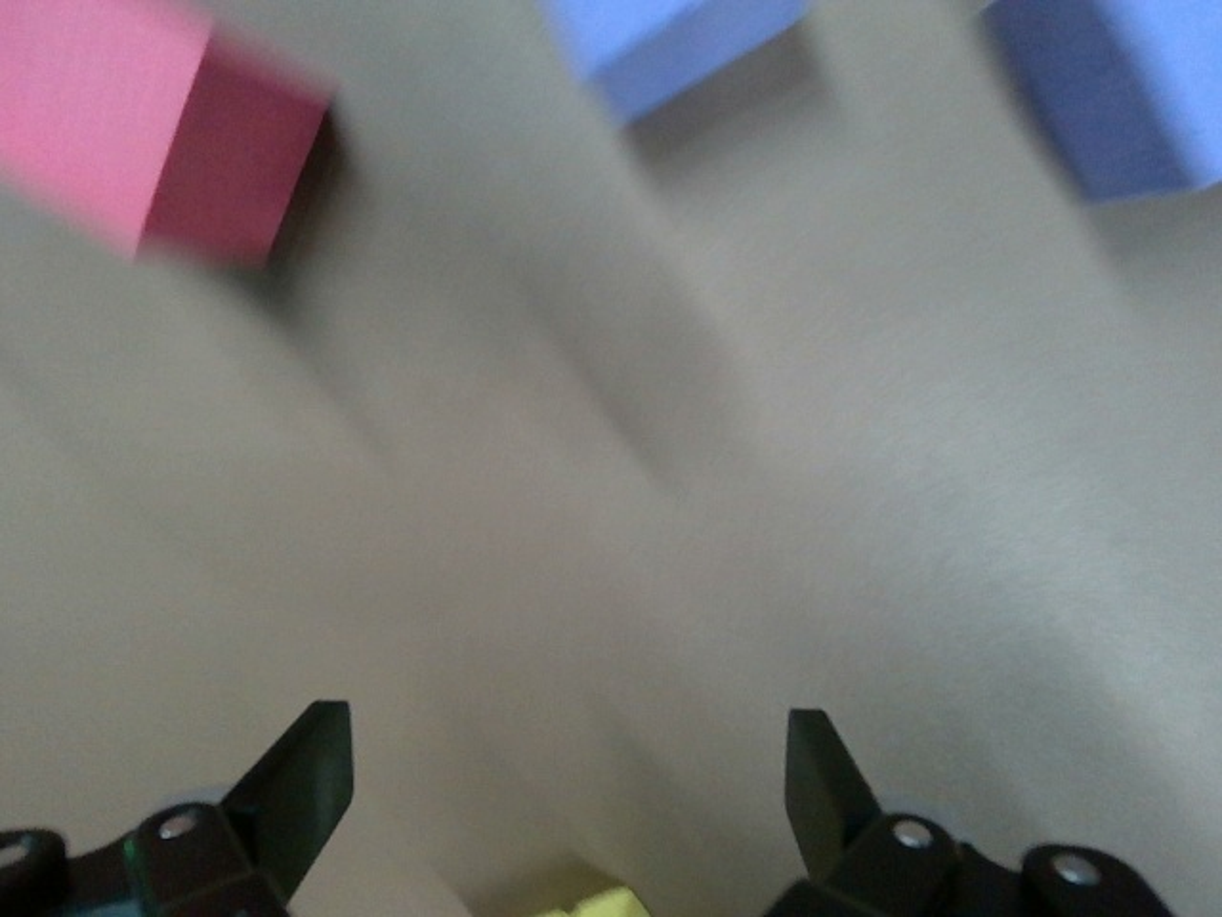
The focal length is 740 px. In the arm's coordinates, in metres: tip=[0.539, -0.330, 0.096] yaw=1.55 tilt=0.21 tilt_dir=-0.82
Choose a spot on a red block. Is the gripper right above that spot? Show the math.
Red block: pixel (155, 128)
Going straight down, the gripper lands at: (631, 575)
Offset right in the picture ~ -0.112 m
Offset up in the picture ~ 0.142 m
Picture right, in the arm's axes = (cos(yaw), sin(yaw)) = (cos(1.55), sin(1.55)) = (0.021, 1.000)
Picture up, in the arm's axes = (-sin(yaw), cos(yaw)) = (-1.000, 0.021)
Move = offset right * picture right + offset up * picture up = -0.112 * (0.021, 1.000) + 0.142 * (-1.000, 0.021) = (-0.144, -0.109) m
New position = tip + move = (0.539, -0.330) + (-0.144, -0.109) = (0.395, -0.439) m
Length of the move = sqrt((-0.144)**2 + (-0.109)**2) = 0.181 m
Lined up (within 0.02 m)? 0.181 >= 0.02, so no
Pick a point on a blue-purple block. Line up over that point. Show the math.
Blue-purple block: pixel (642, 48)
Going straight down, the gripper lands at: (631, 575)
Offset right in the picture ~ 0.013 m
Offset up in the picture ~ 0.154 m
Picture right, in the arm's axes = (cos(yaw), sin(yaw)) = (cos(1.55), sin(1.55)) = (0.021, 1.000)
Picture up, in the arm's axes = (-sin(yaw), cos(yaw)) = (-1.000, 0.021)
Move = offset right * picture right + offset up * picture up = 0.013 * (0.021, 1.000) + 0.154 * (-1.000, 0.021) = (-0.154, 0.016) m
New position = tip + move = (0.539, -0.330) + (-0.154, 0.016) = (0.385, -0.314) m
Length of the move = sqrt((-0.154)**2 + 0.016**2) = 0.155 m
Already lined up (within 0.02 m)? 0.155 >= 0.02, so no
